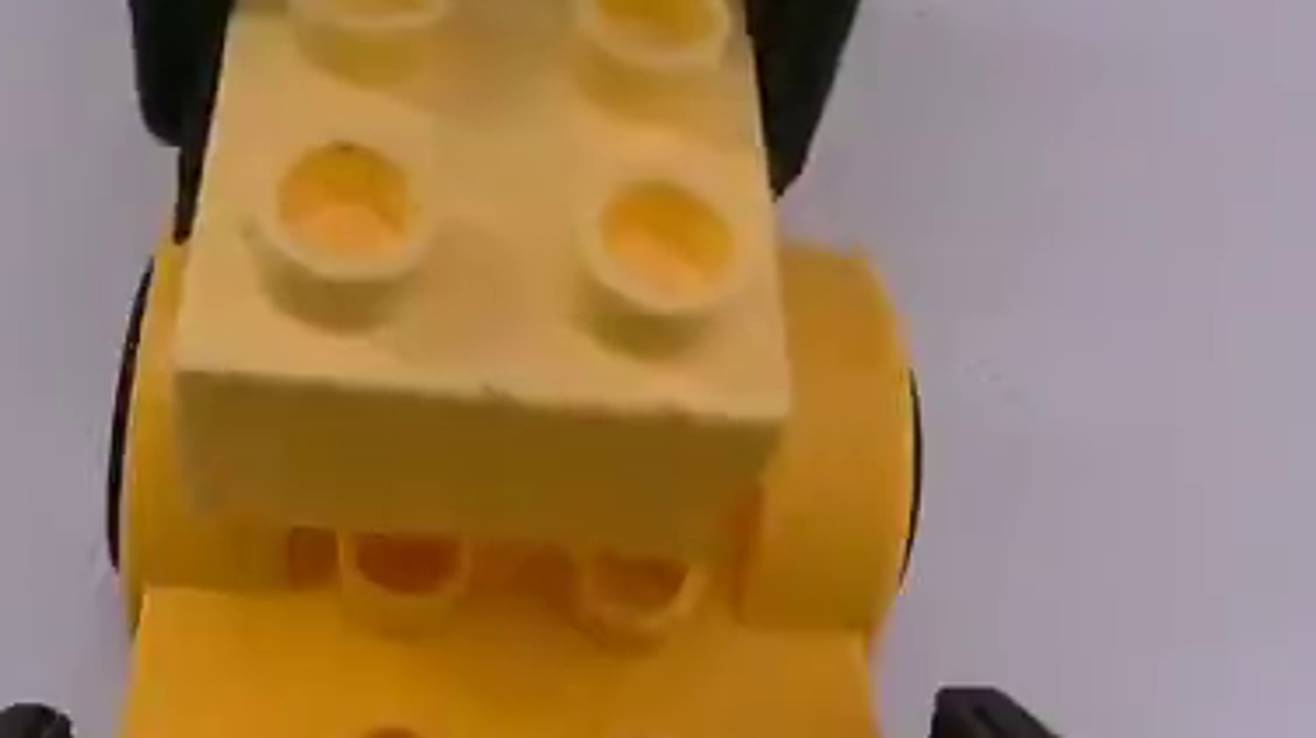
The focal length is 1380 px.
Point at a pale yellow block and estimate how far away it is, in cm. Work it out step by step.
Location: (495, 155)
Edge pixels: (201, 193), (779, 250)
Size in the image = √((779 - 201)² + (250 - 193)²) = 581 px
Physical size ≈ 3.2 cm
Depth = focal length × physical size / size in the image = 1380 × 3.2 / 581 = 7.6 cm
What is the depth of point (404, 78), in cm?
7.9
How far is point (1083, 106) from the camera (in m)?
0.179
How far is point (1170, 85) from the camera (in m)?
0.185
